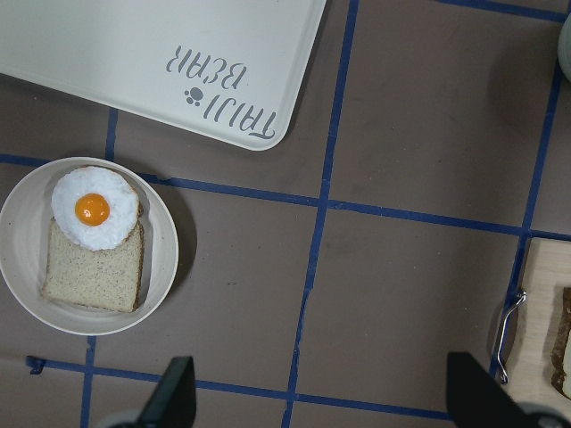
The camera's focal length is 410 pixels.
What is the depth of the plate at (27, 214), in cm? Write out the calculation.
Real size ≈ 19.7 cm
Opposite edges: (89, 158), (89, 334)
Apparent size = 334 - 158 = 176 px
Depth = focal length · real size / apparent size = 410 · 19.7 / 176 = 45.9 cm
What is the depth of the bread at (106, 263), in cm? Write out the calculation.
Real size ≈ 10.3 cm
Opposite edges: (48, 257), (141, 267)
Apparent size = √((141 - 48)² + (267 - 257)²) = 94 px
Depth = focal length · real size / apparent size = 410 · 10.3 / 94 = 44.9 cm
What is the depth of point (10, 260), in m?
0.458
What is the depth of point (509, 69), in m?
0.455
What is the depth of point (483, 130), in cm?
46.3
